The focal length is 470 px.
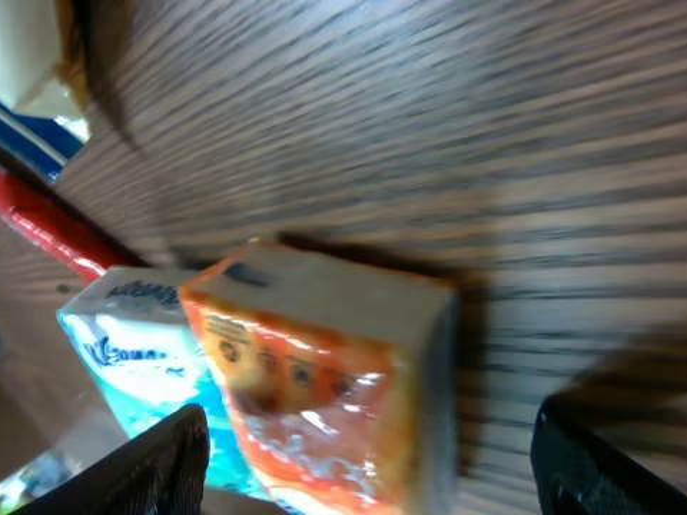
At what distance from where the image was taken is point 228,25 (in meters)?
0.087

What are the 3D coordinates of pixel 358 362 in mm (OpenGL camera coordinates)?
(3, -17, -74)

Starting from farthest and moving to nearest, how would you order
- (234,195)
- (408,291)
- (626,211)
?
(234,195), (408,291), (626,211)

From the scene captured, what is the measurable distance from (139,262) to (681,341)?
158mm

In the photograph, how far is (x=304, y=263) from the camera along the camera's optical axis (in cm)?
9.6

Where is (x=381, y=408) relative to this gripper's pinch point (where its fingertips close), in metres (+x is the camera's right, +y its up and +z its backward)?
(0.001, 0.010, 0.018)

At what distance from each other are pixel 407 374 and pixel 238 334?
0.107ft

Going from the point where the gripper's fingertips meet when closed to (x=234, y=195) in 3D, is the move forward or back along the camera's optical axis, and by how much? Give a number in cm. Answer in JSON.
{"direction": "forward", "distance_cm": 1.8}

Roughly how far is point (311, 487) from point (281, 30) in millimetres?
90

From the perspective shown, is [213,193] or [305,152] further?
[213,193]

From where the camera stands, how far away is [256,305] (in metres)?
0.085

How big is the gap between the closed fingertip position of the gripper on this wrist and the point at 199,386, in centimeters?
4.7

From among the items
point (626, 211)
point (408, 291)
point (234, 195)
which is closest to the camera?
point (626, 211)

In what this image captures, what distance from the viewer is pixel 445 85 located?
0.224 feet

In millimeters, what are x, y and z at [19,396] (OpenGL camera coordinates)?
(-402, -174, -599)

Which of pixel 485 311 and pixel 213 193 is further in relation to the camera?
pixel 213 193

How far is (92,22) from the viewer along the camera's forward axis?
0.361ft

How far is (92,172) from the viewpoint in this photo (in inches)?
5.93

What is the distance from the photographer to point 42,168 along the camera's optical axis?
0.407 feet

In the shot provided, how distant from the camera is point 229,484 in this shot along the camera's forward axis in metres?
0.142

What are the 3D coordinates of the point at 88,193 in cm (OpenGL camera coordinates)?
(-8.6, 2.1, -16.1)

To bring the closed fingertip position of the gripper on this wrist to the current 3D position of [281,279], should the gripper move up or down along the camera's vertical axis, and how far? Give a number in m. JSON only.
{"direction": "up", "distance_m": 0.030}

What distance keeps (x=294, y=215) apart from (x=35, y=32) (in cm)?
6.3

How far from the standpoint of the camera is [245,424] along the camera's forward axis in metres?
0.100

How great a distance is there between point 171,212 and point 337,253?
5.9cm

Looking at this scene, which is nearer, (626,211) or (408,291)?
(626,211)

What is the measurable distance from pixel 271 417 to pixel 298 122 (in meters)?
0.058
